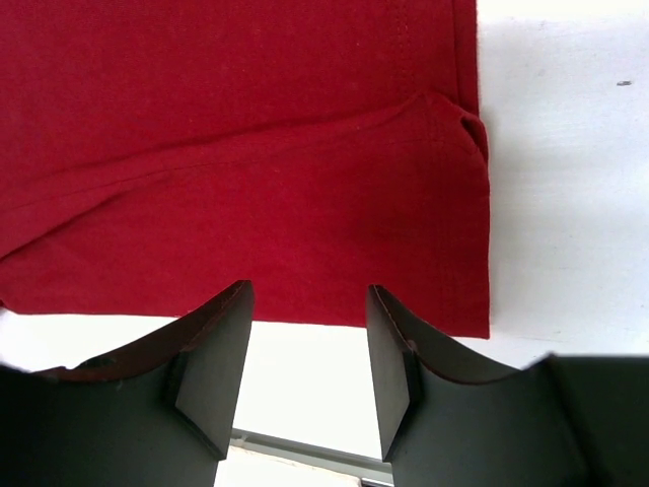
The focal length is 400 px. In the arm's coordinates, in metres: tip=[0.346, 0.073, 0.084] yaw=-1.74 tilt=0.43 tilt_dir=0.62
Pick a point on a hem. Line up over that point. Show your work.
Hem: at (306, 320)
Where the gripper would land: (355, 209)
Error right in the image ≈ -0.030 m
Error up in the image ≈ -0.088 m
Image right, in the arm's axes = (cos(yaw), sin(yaw)) = (cos(-1.74), sin(-1.74)) = (-0.168, -0.986)
Image up, in the arm's axes = (-sin(yaw), cos(yaw)) = (0.986, -0.168)
Move = error right · image right + error up · image up = -0.030 · (-0.168, -0.986) + (-0.088) · (0.986, -0.168) = (-0.082, 0.044) m
Target = tip + move = (0.346, 0.073) + (-0.082, 0.044) = (0.264, 0.117) m
Distance to move = √((-0.082)² + 0.044²) = 0.093 m
Lined up to begin with (within 0.02 m)? 0.093 ≥ 0.02, so no
